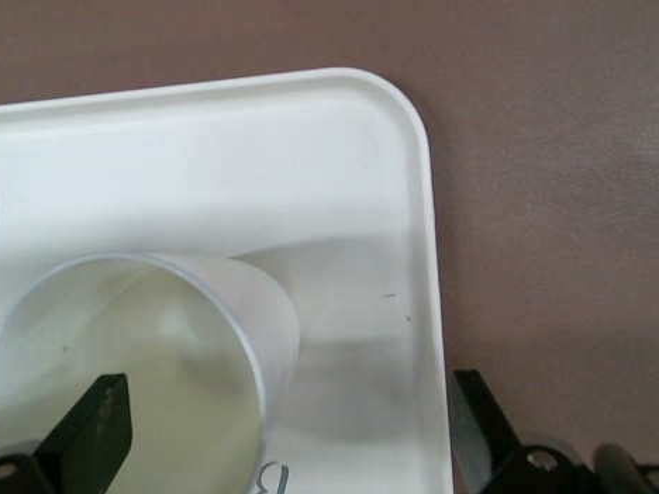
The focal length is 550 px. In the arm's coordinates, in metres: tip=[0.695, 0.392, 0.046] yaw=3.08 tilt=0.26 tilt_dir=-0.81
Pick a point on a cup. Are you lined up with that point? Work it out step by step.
Cup: pixel (199, 331)
Spot straight below the gripper: (290, 380)
Offset right in the image ≈ -0.047 m
Offset up in the image ≈ 0.005 m
Image right, in the arm's axes = (cos(yaw), sin(yaw)) = (cos(3.08), sin(3.08)) = (-0.998, 0.062)
Image up, in the arm's axes = (-sin(yaw), cos(yaw)) = (-0.062, -0.998)
Move = offset right × image right + offset up × image up = -0.047 × (-0.998, 0.062) + 0.005 × (-0.062, -0.998) = (0.047, -0.008) m
Target = tip + move = (0.695, 0.392) + (0.047, -0.008) = (0.742, 0.384) m
Length of the move = √(0.047² + (-0.008)²) = 0.048 m
Lined up (within 0.02 m)? 0.048 ≥ 0.02, so no
